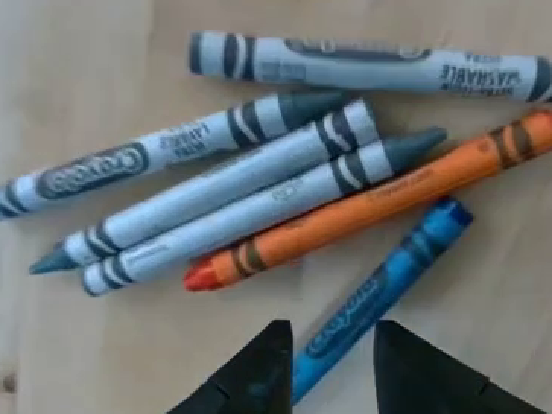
**Question:** Moving the blue crayon near x=447, y=219 which way, left or right, would make it more off-centre in the picture?
**Answer:** Right.

**Question:** Consider two statements: the grey crayon near x=359, y=66 is to the right of the orange crayon near x=522, y=140, and the grey crayon near x=359, y=66 is to the left of the orange crayon near x=522, y=140. Which statement fails, the first claim or the second claim?
**Answer:** The first claim.

**Question:** If the arm picks up the blue crayon near x=447, y=219 and sets it down on the grey crayon near x=359, y=66, is its sideways motion in the image leftward?
**Answer:** Yes.

